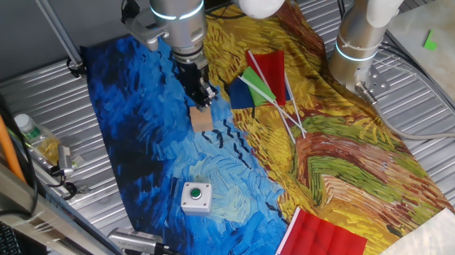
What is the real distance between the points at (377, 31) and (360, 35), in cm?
4.4
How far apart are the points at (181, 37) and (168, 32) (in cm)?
2.6
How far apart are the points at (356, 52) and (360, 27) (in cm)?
9.1
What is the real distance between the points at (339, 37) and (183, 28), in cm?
53.2
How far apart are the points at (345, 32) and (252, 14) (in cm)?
46.9
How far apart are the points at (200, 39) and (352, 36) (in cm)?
46.3
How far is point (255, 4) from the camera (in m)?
0.629
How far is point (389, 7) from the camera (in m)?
0.918
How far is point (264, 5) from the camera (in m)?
0.641
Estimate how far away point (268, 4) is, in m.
0.644
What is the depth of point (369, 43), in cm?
102.6
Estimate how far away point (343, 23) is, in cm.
103.9
